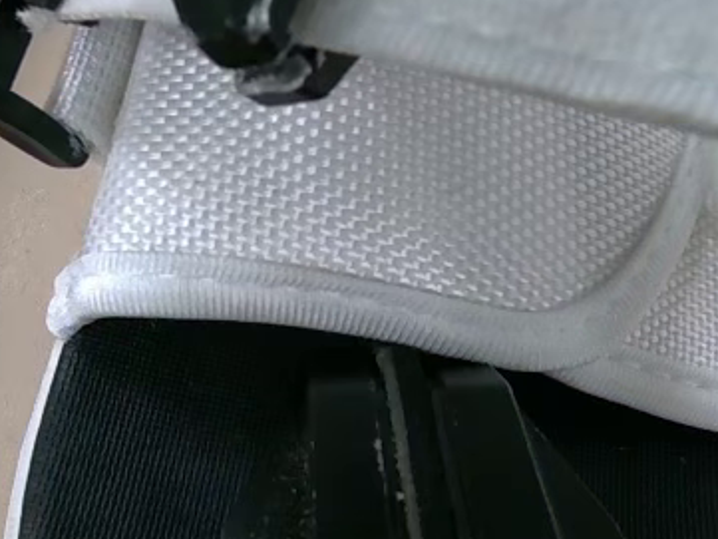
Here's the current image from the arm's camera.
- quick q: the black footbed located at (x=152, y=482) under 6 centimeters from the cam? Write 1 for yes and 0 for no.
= 0
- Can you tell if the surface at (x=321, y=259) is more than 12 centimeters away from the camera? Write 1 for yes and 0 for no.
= 0
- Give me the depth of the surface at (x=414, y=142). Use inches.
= 3.4
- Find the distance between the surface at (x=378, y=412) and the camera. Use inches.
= 2.8
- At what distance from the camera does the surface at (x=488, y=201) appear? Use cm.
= 8.8
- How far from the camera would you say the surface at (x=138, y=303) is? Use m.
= 0.081
